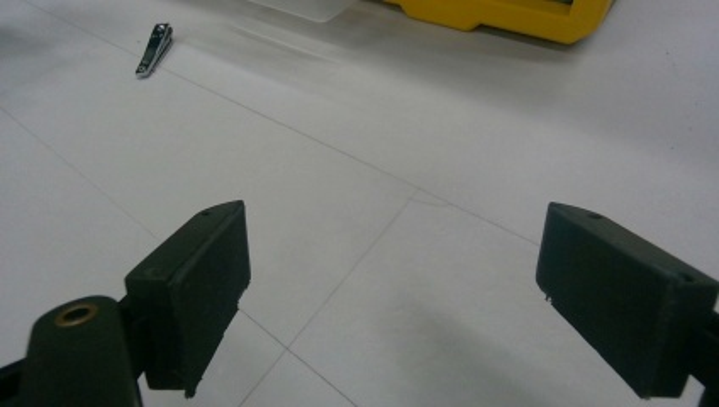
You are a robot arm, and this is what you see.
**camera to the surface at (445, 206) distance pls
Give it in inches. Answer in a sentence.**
From the viewpoint of this photo, the surface at (445, 206) is 6.9 inches away.

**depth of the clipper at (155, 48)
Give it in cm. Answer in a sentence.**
The z-distance from the camera to the clipper at (155, 48) is 27.4 centimeters.

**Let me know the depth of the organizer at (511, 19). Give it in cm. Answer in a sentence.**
Measured from the camera, the organizer at (511, 19) is 23.9 centimeters away.

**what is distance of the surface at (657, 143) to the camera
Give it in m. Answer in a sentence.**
The surface at (657, 143) is at a depth of 0.186 meters.

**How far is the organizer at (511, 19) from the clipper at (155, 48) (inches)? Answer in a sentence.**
The 3D distance between the organizer at (511, 19) and the clipper at (155, 48) comes to 10.0 inches.

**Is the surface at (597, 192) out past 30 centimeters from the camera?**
Nope.

